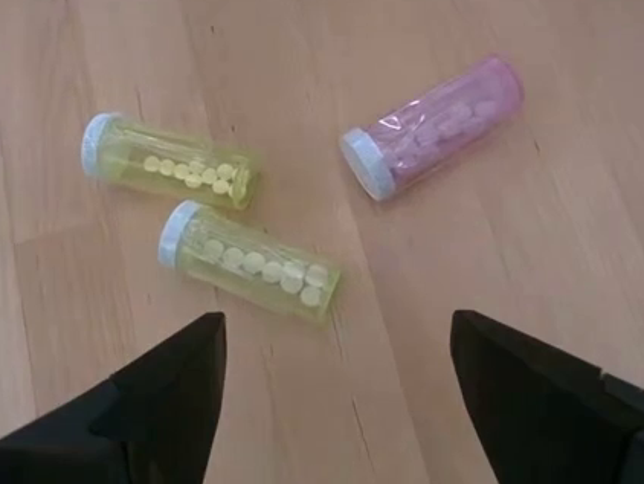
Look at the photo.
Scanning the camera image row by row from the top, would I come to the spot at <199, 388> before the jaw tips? No.
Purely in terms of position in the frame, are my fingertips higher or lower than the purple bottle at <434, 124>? In the frame, the fingertips appear lower than the purple bottle at <434, 124>.
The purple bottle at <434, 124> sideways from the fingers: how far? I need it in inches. Just about 1.3 in right.
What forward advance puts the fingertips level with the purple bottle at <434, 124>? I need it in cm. About 7.5 cm.
